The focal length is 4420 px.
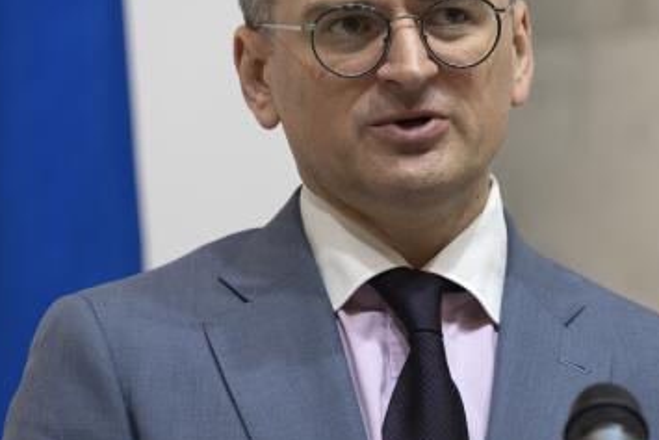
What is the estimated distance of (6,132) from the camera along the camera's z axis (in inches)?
302

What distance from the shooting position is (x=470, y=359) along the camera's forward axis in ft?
20.2

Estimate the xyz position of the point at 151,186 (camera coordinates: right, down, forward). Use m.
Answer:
(-0.33, -0.06, 8.23)

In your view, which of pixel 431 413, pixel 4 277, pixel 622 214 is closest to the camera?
pixel 431 413

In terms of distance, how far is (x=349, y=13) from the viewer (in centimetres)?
616

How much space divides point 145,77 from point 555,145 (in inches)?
103

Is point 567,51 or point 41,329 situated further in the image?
point 567,51

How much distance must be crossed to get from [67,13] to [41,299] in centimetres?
52

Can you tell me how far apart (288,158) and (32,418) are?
2590mm

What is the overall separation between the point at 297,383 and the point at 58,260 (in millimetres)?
1782

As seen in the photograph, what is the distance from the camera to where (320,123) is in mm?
6202

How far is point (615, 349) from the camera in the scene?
623cm

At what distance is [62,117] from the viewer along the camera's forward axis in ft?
25.4

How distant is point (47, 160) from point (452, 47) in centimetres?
174

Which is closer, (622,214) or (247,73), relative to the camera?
(247,73)

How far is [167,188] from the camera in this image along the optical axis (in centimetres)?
824

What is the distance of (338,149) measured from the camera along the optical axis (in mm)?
6170

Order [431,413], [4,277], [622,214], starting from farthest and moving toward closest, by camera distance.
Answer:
1. [622,214]
2. [4,277]
3. [431,413]

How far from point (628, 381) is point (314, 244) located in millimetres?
528

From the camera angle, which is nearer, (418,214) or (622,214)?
(418,214)

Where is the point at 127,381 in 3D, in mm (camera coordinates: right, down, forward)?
(-270, 216, 5909)

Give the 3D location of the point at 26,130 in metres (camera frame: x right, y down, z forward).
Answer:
(-0.53, -0.15, 7.69)

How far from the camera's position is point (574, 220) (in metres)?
10.6
